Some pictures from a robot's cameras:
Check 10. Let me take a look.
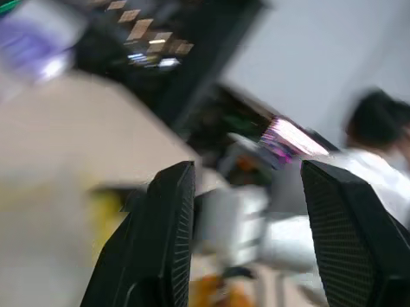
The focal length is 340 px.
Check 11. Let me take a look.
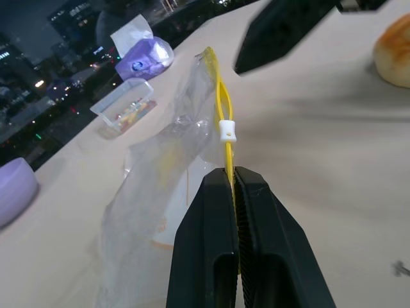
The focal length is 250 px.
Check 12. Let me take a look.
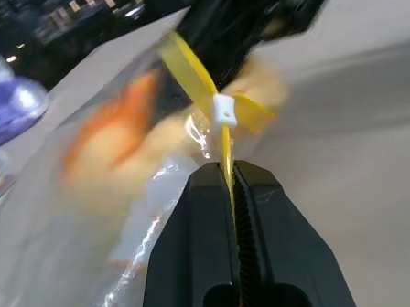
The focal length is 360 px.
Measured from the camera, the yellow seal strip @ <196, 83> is 11.8 cm away.
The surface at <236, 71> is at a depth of 14.3 cm.
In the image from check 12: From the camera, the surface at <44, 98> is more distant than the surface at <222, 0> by 46.6 cm.
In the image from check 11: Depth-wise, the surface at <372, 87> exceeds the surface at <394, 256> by 9.2 cm.
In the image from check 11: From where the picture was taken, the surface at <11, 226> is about 36.1 cm away.
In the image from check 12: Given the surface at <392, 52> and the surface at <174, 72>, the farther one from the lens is the surface at <392, 52>.
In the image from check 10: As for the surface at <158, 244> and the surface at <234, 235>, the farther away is the surface at <234, 235>.
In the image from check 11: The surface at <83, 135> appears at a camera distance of 53.4 cm.
